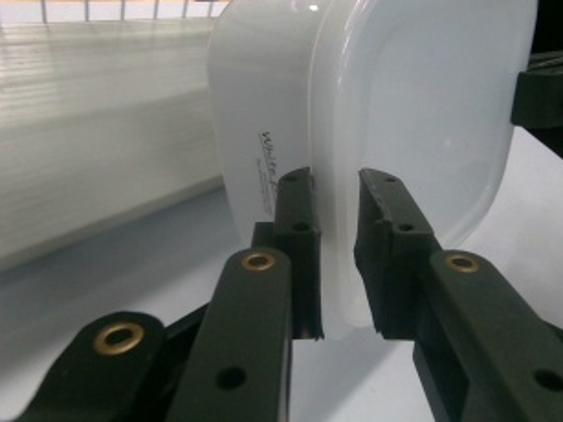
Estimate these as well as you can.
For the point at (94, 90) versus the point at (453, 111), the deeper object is the point at (94, 90).
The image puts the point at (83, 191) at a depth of 0.194 m.
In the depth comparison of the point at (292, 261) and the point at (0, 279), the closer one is the point at (292, 261).
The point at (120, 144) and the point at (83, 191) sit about 0.038 m from each other.
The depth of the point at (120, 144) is 0.220 m.
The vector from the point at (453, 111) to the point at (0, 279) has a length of 0.197 m.
